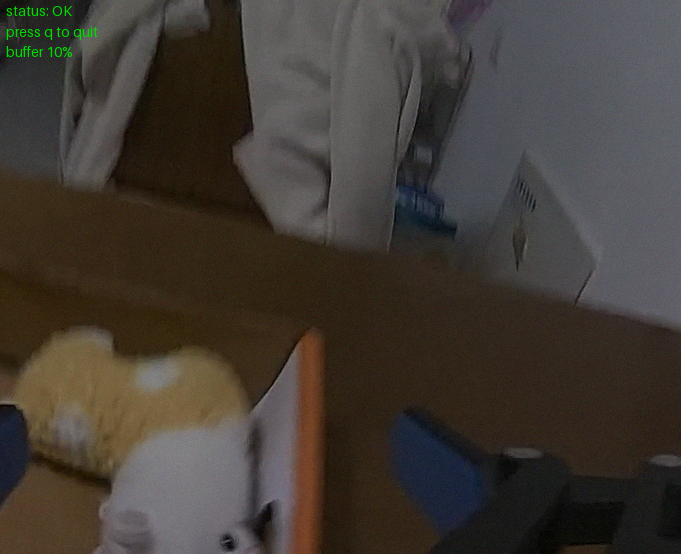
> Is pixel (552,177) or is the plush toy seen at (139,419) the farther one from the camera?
Pixel (552,177).
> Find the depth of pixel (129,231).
45.0 cm.
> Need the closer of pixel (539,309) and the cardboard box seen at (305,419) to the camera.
The cardboard box seen at (305,419).
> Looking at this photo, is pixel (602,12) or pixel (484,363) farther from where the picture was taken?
Pixel (602,12).
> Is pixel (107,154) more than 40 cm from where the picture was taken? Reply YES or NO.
YES.
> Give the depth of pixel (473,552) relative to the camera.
7.2 cm.
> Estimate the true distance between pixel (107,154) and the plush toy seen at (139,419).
77.2 cm.
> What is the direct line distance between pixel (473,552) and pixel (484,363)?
38.5 cm.
